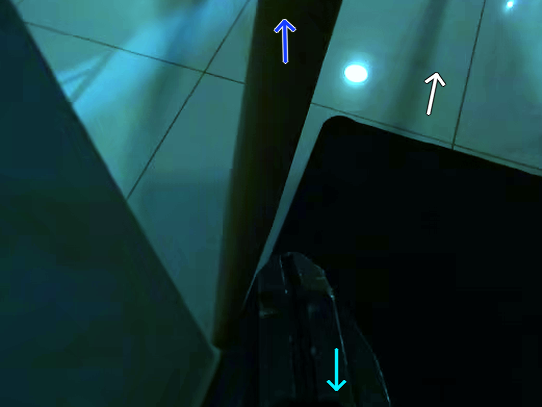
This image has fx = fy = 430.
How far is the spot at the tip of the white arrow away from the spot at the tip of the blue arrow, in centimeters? around 93 cm
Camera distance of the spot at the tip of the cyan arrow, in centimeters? around 7 cm
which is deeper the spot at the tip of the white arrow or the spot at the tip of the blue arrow the spot at the tip of the white arrow
